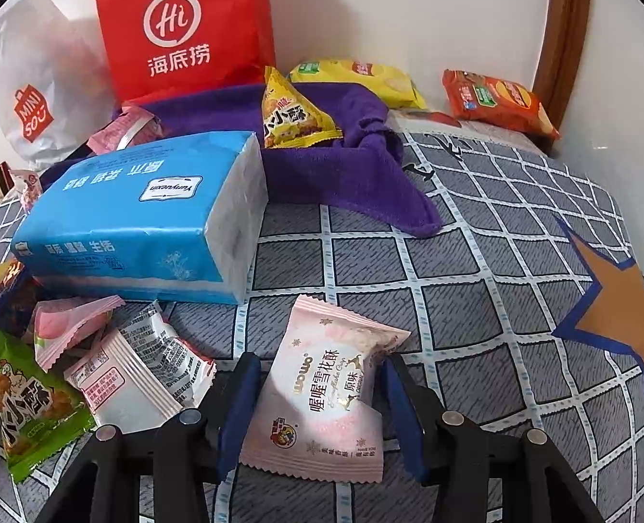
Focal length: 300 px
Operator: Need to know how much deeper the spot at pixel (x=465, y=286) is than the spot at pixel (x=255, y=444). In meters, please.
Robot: 0.053 m
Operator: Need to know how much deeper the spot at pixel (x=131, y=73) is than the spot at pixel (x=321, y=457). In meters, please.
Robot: 0.203 m
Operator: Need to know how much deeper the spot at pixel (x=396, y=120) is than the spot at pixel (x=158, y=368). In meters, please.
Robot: 0.201 m
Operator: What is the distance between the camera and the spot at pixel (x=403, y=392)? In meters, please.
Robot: 0.088 m
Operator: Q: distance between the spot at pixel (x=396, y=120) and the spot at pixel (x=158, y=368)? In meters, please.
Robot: 0.332 m
